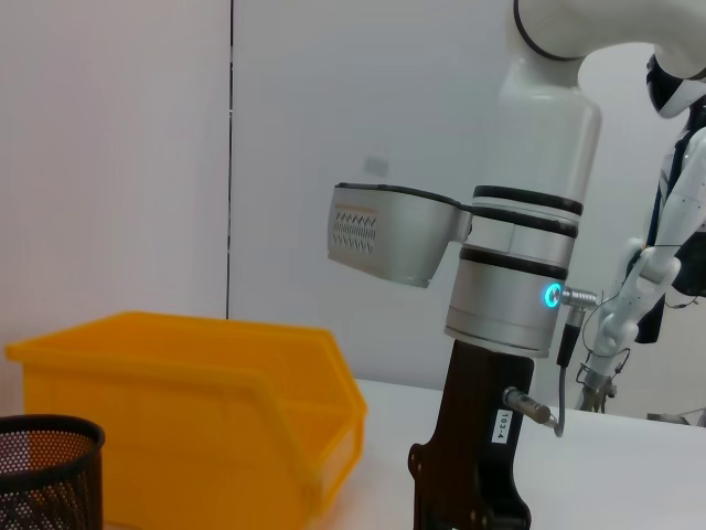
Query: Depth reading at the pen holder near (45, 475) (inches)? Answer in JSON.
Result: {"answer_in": 12}
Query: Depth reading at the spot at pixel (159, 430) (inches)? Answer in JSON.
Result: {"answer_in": 17}
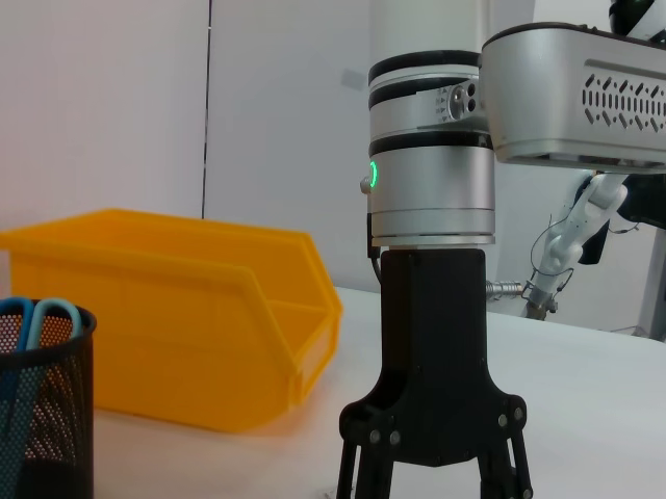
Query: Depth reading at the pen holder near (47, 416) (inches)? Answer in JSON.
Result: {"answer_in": 12}
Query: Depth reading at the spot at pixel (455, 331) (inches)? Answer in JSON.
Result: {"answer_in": 10}
